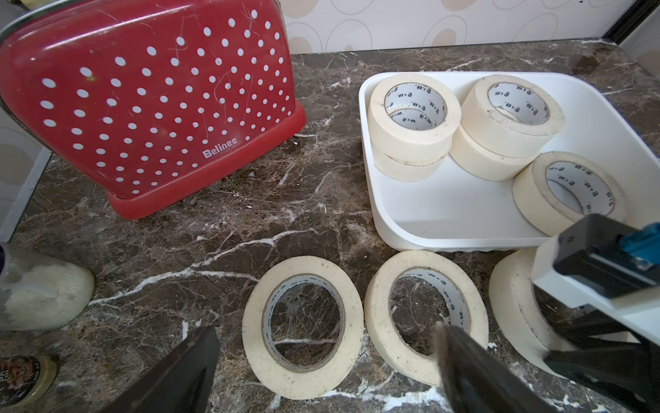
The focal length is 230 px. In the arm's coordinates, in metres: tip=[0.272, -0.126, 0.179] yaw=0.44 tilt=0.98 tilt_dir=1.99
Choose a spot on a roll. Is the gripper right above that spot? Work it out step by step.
Roll: at (296, 382)
Spot straight below the gripper: (322, 342)
Error right in the image ≈ -0.023 m
Error up in the image ≈ -0.029 m
Image right, in the arm's axes = (cos(yaw), sin(yaw)) = (cos(0.44), sin(0.44)) = (0.905, 0.426)
Image up, in the arm's axes = (-sin(yaw), cos(yaw)) = (-0.426, 0.905)
Move = error right × image right + error up × image up = -0.023 × (0.905, 0.426) + (-0.029) × (-0.426, 0.905) = (-0.008, -0.036) m
Target = tip + move = (0.272, -0.126) + (-0.008, -0.036) = (0.264, -0.162) m
Distance to move = √((-0.008)² + (-0.036)²) = 0.037 m
Lined up (within 0.02 m)? 0.037 ≥ 0.02, so no
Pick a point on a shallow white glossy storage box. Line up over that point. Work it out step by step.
Shallow white glossy storage box: at (454, 211)
Spot straight below the gripper: (322, 342)
Error right in the image ≈ 0.181 m
Error up in the image ≈ 0.148 m
Image right, in the arm's axes = (cos(yaw), sin(yaw)) = (cos(0.44), sin(0.44)) = (0.905, 0.426)
Image up, in the arm's axes = (-sin(yaw), cos(yaw)) = (-0.426, 0.905)
Move = error right × image right + error up × image up = 0.181 × (0.905, 0.426) + 0.148 × (-0.426, 0.905) = (0.101, 0.211) m
Target = tip + move = (0.272, -0.126) + (0.101, 0.211) = (0.373, 0.085) m
Distance to move = √(0.101² + 0.211²) = 0.234 m
Lined up before the move (within 0.02 m)? 0.234 ≥ 0.02, so no
